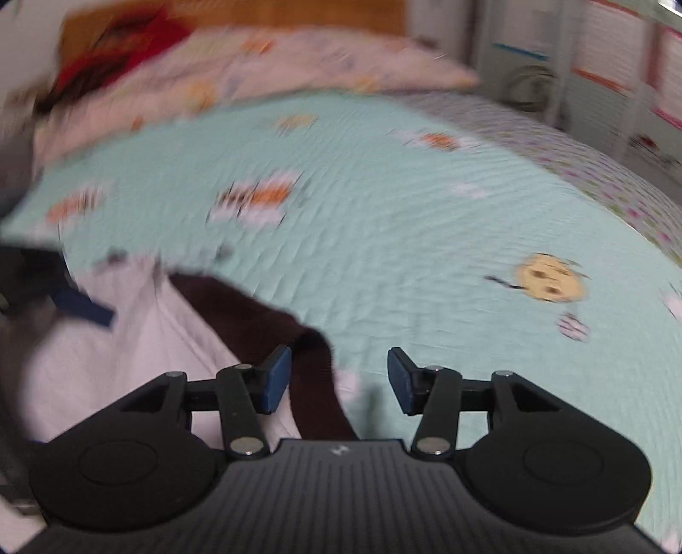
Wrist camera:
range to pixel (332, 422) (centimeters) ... 16.0
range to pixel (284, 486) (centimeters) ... 4.3
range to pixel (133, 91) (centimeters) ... 59.9
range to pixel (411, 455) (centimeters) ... 5.2
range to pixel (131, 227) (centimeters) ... 30.2
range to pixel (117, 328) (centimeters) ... 17.4
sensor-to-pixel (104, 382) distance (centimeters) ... 14.6
